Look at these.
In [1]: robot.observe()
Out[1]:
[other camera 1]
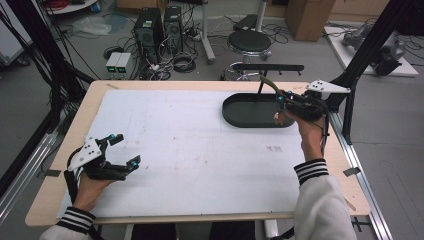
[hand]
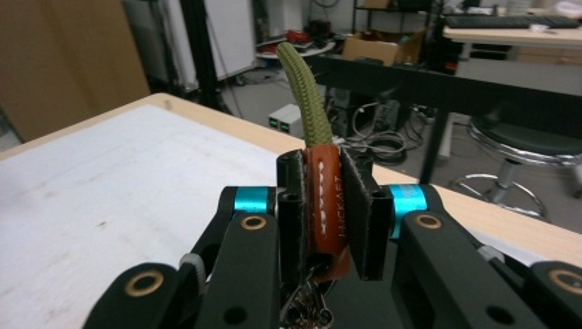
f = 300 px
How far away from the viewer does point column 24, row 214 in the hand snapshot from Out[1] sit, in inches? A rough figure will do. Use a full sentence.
The depth of point column 24, row 214 in the hand snapshot from Out[1] is 16 inches.
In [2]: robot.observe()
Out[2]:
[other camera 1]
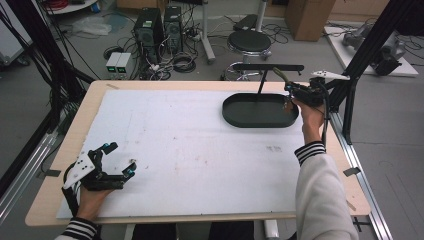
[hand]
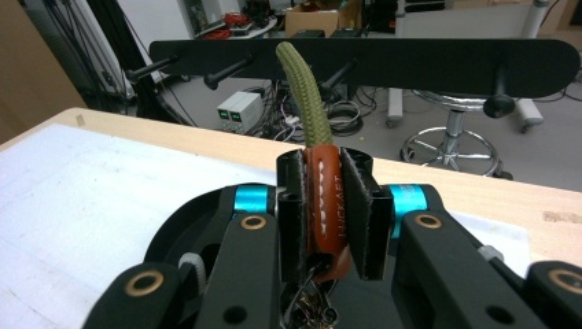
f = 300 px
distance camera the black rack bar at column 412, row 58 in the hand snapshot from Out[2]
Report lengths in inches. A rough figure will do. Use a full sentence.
The image puts the black rack bar at column 412, row 58 in the hand snapshot from Out[2] at a depth of 6 inches.
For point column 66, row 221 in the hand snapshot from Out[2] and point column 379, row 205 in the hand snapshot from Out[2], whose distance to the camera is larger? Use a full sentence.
Of point column 66, row 221 in the hand snapshot from Out[2] and point column 379, row 205 in the hand snapshot from Out[2], the one with the larger depth is point column 66, row 221 in the hand snapshot from Out[2].
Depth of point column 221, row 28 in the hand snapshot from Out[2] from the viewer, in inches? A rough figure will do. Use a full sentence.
Along the camera's viewing axis, point column 221, row 28 in the hand snapshot from Out[2] is 113 inches out.
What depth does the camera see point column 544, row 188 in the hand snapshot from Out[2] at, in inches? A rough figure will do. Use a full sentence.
Looking through the camera, point column 544, row 188 in the hand snapshot from Out[2] is about 13 inches away.
